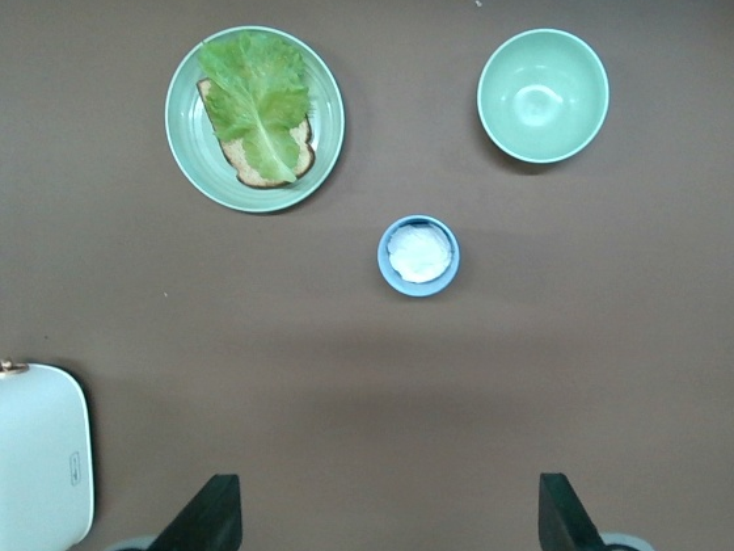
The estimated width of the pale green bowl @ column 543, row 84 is 136 mm.
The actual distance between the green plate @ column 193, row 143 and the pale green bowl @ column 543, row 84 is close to 398 mm.
